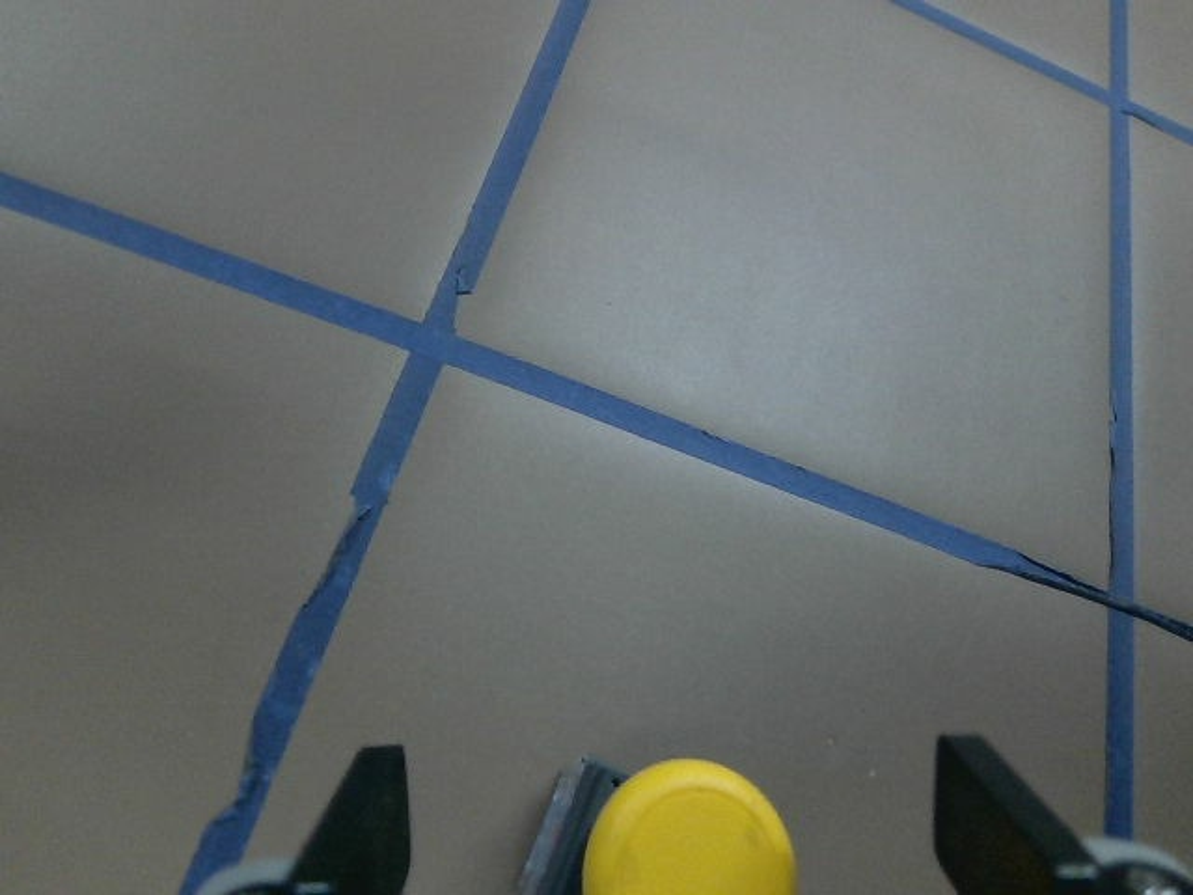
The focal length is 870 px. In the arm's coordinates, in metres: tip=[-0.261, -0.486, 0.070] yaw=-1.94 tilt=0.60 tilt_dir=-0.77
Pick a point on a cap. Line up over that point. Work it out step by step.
Cap: pixel (673, 825)
Spot straight below the gripper: (664, 759)
Error right in the picture ≈ -0.001 m
Error up in the picture ≈ -0.011 m
Picture right, in the arm's axes = (cos(yaw), sin(yaw)) = (cos(-1.94), sin(-1.94)) = (-0.361, -0.933)
Picture up, in the arm's axes = (-sin(yaw), cos(yaw)) = (0.933, -0.361)
Move = error right * picture right + error up * picture up = -0.001 * (-0.361, -0.933) + (-0.011) * (0.933, -0.361) = (-0.010, 0.005) m
New position = tip + move = (-0.261, -0.486) + (-0.010, 0.005) = (-0.271, -0.481) m
Length of the move = sqrt((-0.010)^2 + 0.005^2) = 0.011 m
Lined up before moving (within 0.02 m)? 0.011 < 0.02, so yes
